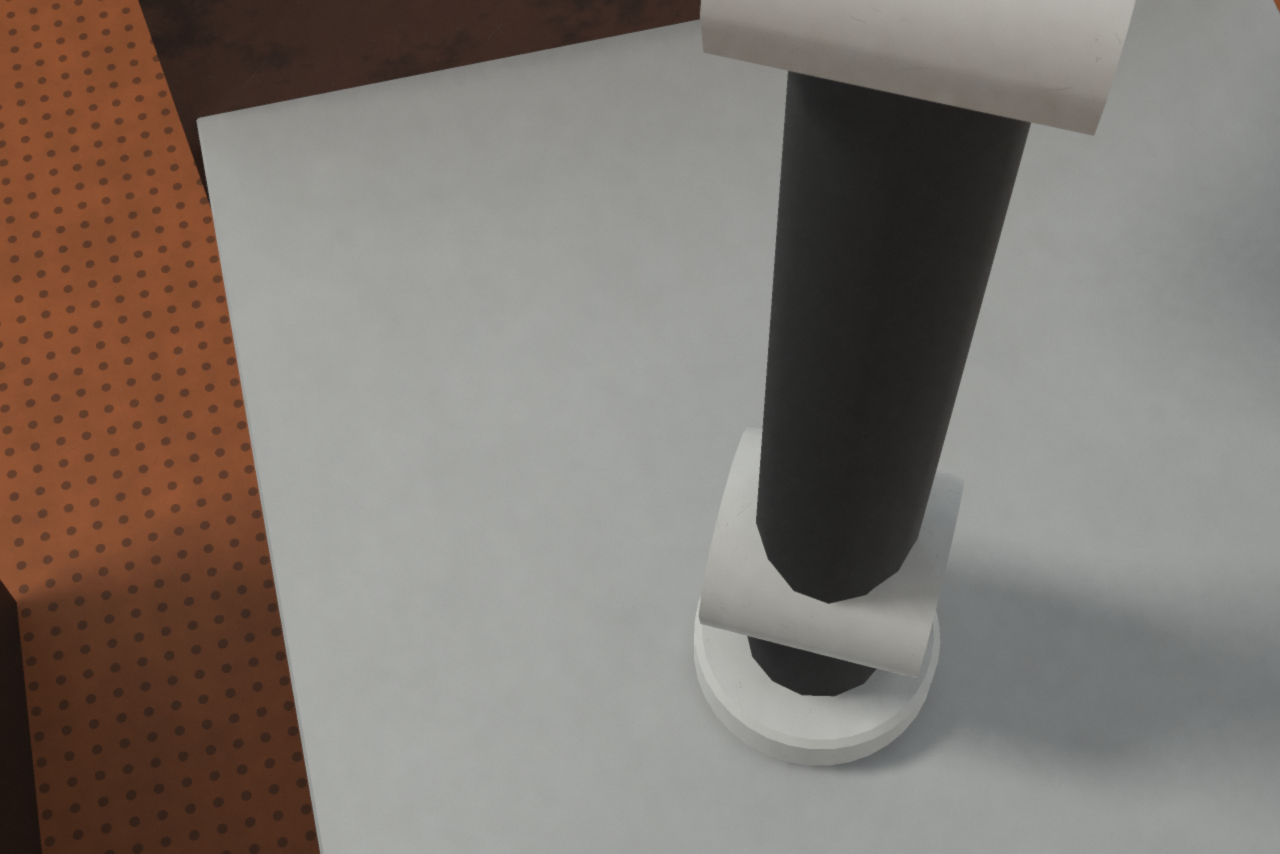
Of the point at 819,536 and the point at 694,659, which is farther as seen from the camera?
the point at 694,659

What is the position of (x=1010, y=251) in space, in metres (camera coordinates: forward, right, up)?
(1.240, 0.231, 0.109)

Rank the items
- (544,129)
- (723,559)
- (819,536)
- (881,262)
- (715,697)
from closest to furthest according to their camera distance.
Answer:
(881,262), (819,536), (723,559), (715,697), (544,129)

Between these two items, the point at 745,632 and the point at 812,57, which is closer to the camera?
the point at 812,57

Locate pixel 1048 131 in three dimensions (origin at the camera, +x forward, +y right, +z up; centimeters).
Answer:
(128.3, 26.3, 19.0)

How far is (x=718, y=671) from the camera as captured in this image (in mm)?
1072

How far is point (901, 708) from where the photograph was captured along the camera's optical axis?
106.2 centimetres

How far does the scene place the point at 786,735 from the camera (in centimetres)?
105.6

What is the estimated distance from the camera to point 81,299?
6.625 feet

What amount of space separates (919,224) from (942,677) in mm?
524

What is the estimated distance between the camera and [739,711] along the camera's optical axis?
1.06 m

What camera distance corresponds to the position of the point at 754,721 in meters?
1.06

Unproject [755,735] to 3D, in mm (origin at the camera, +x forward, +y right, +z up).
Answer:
(1066, 62, -165)

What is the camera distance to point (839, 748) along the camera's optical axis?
105.6cm

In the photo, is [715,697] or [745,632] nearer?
[745,632]

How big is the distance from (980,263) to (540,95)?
0.67m

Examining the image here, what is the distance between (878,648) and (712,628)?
147 mm

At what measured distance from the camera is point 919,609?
3.084 ft

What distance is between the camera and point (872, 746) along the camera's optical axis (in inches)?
42.11

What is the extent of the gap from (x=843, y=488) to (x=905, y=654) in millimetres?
163

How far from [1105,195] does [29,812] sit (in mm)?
1068

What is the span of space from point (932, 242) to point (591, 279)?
0.60 m

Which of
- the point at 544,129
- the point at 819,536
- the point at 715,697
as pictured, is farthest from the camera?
the point at 544,129
